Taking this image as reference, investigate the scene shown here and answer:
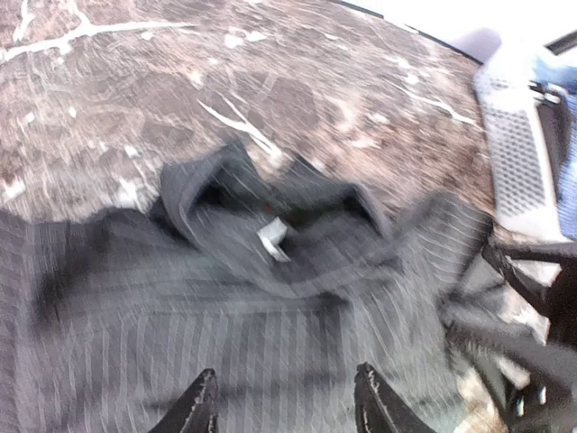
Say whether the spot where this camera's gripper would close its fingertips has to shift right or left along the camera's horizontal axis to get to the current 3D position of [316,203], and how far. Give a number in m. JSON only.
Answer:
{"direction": "right", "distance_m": 0.026}

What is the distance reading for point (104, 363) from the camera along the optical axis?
17.4 cm

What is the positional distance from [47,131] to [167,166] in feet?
0.334

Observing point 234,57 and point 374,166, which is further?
point 374,166

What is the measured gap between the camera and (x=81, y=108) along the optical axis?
7.59 inches

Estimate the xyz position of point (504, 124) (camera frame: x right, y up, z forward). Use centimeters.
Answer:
(34.2, 14.2, 37.3)

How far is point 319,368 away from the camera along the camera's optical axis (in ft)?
0.746

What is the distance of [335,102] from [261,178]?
12.5cm

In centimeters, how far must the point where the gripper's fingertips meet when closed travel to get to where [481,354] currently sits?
11.4

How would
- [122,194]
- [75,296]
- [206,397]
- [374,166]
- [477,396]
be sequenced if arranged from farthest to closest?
[477,396], [374,166], [122,194], [75,296], [206,397]

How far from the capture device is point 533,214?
0.320 metres

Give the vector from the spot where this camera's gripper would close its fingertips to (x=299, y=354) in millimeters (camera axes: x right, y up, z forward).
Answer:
(12, -53, 135)

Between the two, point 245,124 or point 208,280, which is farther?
point 245,124

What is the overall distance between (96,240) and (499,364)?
25.7cm

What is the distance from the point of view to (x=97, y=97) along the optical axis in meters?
0.199

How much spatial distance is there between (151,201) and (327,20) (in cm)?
28.8

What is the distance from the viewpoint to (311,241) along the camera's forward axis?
224 mm

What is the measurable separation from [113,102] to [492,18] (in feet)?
1.958

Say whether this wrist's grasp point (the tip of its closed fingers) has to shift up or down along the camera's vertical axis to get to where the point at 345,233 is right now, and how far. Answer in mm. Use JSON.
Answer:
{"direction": "up", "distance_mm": 43}

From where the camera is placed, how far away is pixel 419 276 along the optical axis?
0.281m

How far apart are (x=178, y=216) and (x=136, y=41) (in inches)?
6.90

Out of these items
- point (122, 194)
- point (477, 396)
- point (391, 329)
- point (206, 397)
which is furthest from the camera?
point (477, 396)

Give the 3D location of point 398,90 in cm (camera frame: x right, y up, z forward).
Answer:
(14.6, 15.6, 34.1)

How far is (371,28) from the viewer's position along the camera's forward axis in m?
0.347

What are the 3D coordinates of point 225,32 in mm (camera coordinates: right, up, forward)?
(-52, 176, 254)

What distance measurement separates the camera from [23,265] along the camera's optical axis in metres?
0.161

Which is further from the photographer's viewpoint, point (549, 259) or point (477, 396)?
point (477, 396)
